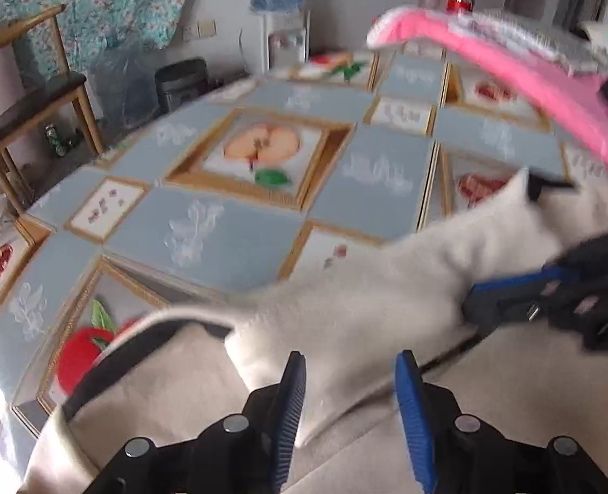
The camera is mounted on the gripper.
In the comparison between the surface at (536,45) and the surface at (442,476), the closer to the camera is the surface at (442,476).
In the comparison between the surface at (239,282) and the surface at (219,351), the closer to the camera is the surface at (219,351).
In the comparison between the surface at (517,245) and the surface at (181,188), the closer to the camera is the surface at (517,245).
The distance from the surface at (442,476) to the surface at (239,282) is 6.1 inches.
From the look of it, the surface at (332,168) is 10.1 inches from the camera.
Taking depth into account, the surface at (219,351) and the surface at (332,168) are 6.6 inches apart.
